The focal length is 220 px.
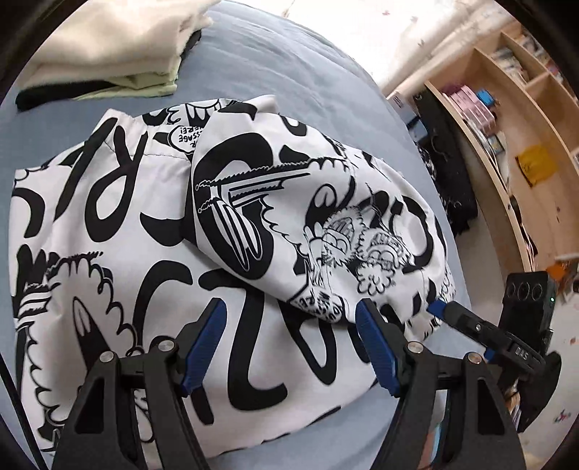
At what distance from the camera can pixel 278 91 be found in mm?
333

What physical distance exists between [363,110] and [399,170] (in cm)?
21.1

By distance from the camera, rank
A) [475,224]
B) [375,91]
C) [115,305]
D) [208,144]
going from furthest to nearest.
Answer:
[475,224] → [375,91] → [208,144] → [115,305]

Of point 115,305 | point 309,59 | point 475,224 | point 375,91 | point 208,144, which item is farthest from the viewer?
point 475,224

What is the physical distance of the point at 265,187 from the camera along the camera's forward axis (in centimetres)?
16.8

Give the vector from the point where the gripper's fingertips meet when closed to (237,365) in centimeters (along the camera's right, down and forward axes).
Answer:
(-3.9, 5.9, 2.1)

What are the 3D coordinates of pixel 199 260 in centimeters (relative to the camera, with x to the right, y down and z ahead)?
(-7.1, 1.2, 16.9)

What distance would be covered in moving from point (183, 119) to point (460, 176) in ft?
3.799

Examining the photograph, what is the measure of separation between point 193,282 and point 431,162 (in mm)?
1212

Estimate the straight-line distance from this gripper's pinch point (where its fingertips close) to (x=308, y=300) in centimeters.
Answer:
4.3

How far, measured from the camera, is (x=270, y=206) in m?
0.174

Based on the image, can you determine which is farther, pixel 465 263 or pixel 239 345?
pixel 465 263

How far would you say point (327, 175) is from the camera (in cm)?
17.8

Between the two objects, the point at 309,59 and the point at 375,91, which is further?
the point at 375,91

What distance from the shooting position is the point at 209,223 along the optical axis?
0.150 m

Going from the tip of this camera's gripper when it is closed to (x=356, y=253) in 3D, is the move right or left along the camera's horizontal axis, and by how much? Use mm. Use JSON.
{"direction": "right", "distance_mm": 65}

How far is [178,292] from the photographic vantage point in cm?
14.9

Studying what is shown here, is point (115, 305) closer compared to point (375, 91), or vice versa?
point (115, 305)

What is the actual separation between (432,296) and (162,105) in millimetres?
387

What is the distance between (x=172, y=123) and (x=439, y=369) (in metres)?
0.281

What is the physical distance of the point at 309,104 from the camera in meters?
0.372

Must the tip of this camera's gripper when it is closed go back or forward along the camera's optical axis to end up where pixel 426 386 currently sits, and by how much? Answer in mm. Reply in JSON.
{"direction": "back", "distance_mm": 80}

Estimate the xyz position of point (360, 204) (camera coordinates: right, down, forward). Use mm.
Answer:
(69, -40, 204)

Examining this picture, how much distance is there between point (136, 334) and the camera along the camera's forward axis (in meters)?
0.120

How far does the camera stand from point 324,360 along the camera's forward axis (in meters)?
0.188

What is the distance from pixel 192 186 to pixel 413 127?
1326 mm

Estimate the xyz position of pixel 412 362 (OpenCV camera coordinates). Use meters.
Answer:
(0.047, 0.044, 0.065)
